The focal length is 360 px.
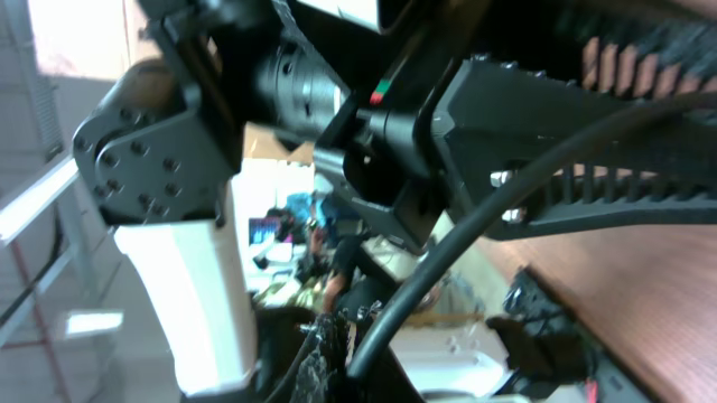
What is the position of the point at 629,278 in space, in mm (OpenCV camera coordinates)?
(327, 94, 431)

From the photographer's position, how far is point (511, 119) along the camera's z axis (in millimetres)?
80

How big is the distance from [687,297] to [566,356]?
0.142 m

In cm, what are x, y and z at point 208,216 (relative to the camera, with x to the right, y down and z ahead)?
(-7.7, 0.9, 19.0)

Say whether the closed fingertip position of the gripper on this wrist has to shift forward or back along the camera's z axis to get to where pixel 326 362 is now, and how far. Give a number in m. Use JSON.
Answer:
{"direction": "back", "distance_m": 0.029}

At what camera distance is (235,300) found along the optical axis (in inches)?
9.94

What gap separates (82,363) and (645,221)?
18.612ft

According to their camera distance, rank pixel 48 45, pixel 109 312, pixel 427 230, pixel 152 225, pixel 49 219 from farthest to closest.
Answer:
pixel 109 312 → pixel 49 219 → pixel 48 45 → pixel 152 225 → pixel 427 230

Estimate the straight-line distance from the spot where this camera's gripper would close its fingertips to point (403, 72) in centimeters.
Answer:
7.1

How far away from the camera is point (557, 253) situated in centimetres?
53.6

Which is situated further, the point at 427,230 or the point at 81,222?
the point at 81,222

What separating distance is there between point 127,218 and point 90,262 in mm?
4909

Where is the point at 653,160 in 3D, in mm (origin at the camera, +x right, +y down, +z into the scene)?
(62, -8, 75)

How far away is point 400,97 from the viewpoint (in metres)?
0.096

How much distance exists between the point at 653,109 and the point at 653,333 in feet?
1.519

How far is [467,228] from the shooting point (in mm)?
78

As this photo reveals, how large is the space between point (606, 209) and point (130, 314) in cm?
523.1

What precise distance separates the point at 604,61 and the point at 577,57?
0.034ft

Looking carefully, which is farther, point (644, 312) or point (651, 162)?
point (644, 312)

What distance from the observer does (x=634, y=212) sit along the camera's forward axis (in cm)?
9.4

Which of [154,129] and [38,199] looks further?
[38,199]

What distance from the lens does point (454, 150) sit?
3.47 inches

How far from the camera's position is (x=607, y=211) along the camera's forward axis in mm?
98

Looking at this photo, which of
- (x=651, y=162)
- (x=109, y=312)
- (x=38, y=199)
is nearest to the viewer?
(x=651, y=162)

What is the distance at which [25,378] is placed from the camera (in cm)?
411.4

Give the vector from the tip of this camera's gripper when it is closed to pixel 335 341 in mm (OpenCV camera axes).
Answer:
(-4, -6, -20)

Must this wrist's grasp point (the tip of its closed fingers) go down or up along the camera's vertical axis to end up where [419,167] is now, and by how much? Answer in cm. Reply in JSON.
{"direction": "up", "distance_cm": 4.4}
